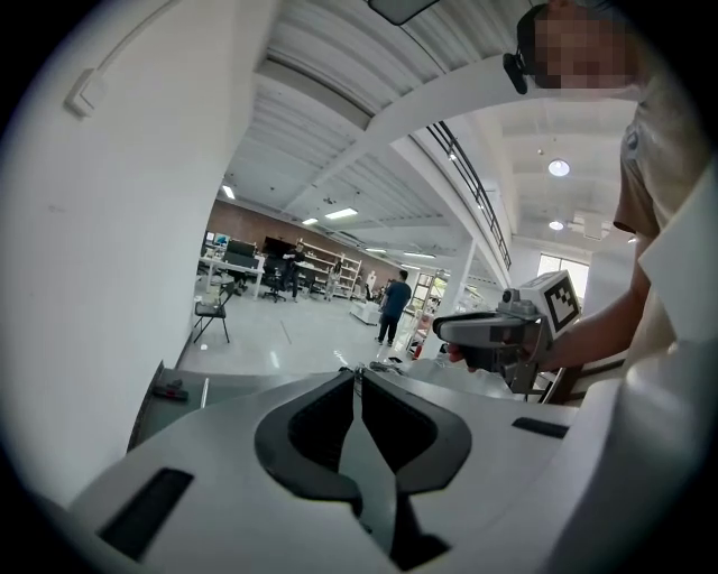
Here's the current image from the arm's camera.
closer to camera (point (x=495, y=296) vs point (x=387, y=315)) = point (x=387, y=315)
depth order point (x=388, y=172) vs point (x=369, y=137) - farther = point (x=388, y=172)
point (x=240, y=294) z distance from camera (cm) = 388
